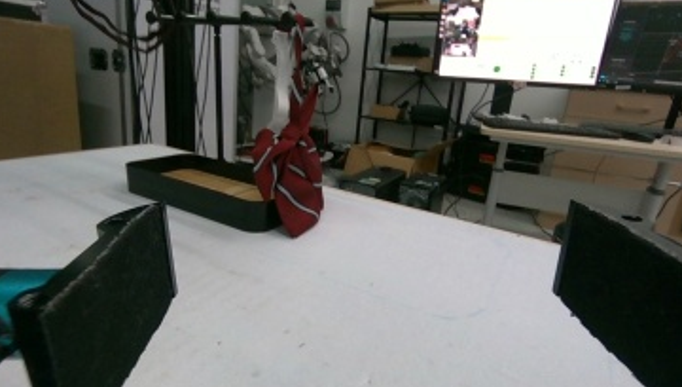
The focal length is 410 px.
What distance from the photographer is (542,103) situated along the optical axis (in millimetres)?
2805

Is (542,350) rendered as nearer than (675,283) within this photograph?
No

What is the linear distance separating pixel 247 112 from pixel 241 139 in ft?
0.883

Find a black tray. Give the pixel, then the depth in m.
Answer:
(205,198), 0.385 m

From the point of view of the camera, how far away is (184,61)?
1392 millimetres

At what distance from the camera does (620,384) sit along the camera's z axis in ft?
0.726

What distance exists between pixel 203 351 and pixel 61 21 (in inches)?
95.22

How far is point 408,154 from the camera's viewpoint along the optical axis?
2758mm

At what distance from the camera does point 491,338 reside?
0.817ft

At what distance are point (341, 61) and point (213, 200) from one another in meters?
3.247

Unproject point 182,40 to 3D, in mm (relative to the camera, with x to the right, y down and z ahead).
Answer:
(-534, -514, 1368)

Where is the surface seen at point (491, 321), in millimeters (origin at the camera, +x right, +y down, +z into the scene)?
(96, 82, 267)

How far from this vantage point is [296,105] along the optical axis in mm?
374

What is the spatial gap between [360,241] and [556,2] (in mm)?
1573

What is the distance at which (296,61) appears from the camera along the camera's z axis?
1.210ft

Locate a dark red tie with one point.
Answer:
[292, 177]

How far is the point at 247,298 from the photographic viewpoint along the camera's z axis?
10.36 inches

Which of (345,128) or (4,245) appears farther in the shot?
(345,128)
